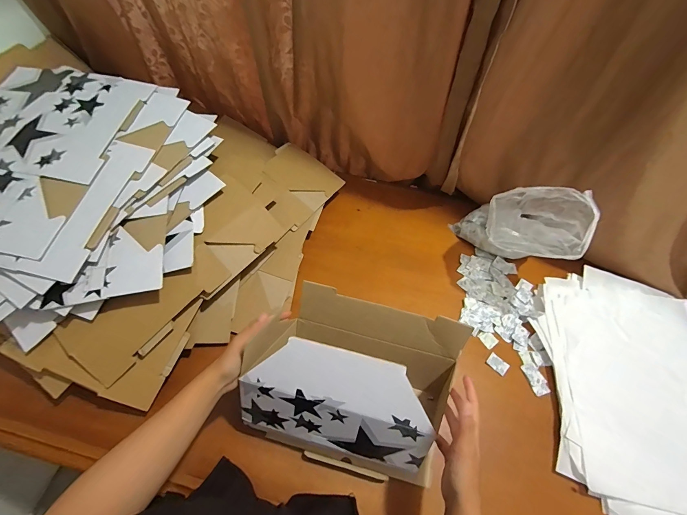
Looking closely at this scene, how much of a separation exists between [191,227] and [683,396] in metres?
0.947

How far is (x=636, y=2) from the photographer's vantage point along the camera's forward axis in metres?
0.434

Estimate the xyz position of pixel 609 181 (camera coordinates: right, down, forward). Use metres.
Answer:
(0.482, -0.137, 0.567)

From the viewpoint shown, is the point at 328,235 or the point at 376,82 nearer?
the point at 376,82

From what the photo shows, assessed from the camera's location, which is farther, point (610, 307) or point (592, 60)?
point (610, 307)

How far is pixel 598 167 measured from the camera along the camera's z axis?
566 millimetres

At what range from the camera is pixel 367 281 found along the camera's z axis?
707mm

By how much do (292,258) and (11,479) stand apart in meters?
0.940

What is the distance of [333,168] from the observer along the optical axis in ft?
3.000

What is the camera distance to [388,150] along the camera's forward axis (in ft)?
2.467

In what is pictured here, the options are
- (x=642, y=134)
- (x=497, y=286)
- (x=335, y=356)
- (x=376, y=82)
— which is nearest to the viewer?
(x=335, y=356)

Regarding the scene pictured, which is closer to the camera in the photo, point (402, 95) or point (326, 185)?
point (402, 95)

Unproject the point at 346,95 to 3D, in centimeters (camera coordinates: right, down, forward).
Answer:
(0.6, -33.9, 65.7)

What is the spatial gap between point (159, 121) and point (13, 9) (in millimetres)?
412

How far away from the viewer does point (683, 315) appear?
64.0 cm

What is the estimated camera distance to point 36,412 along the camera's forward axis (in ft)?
1.703

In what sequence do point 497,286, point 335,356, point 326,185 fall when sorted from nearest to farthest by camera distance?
point 335,356 < point 497,286 < point 326,185

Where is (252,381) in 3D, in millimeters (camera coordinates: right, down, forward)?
(-126, 171, 433)

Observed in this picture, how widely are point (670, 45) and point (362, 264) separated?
594mm

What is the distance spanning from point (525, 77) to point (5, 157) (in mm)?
920

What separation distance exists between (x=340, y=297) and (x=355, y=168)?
19.23 inches

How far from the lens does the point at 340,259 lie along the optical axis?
0.734 m

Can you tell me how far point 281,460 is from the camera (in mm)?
527
